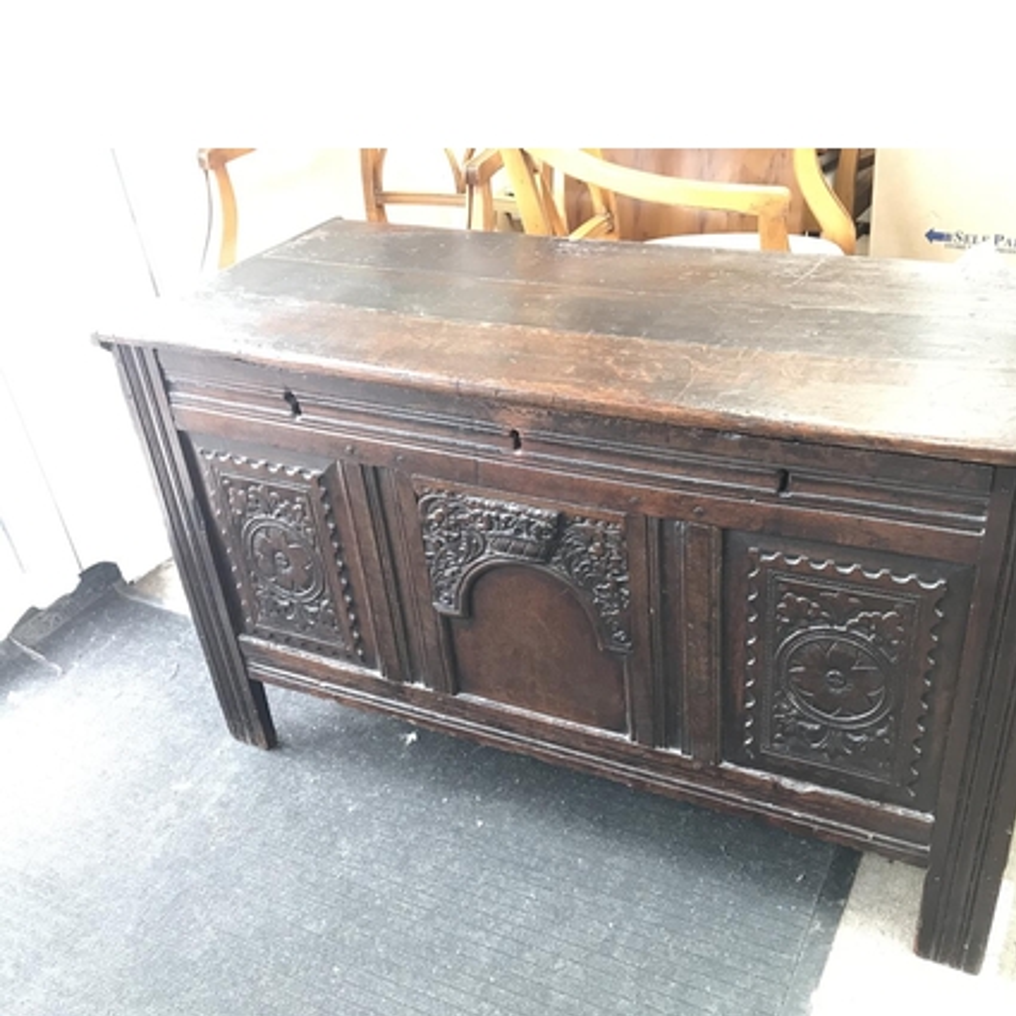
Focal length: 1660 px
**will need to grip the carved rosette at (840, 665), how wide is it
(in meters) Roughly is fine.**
0.2

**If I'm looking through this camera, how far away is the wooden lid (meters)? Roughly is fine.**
1.9

